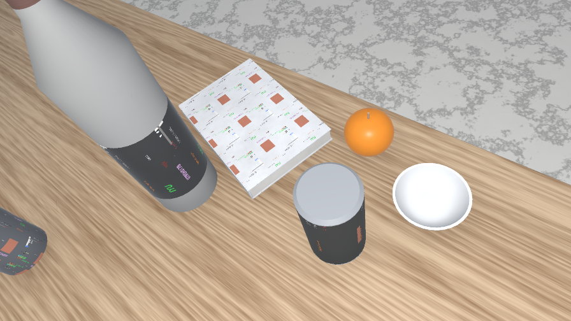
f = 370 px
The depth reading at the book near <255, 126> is 52.9 centimetres.
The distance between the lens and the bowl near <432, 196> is 44.5 centimetres.
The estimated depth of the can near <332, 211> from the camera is 33.1 centimetres.
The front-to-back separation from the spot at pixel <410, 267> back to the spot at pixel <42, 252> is 9.1 centimetres.
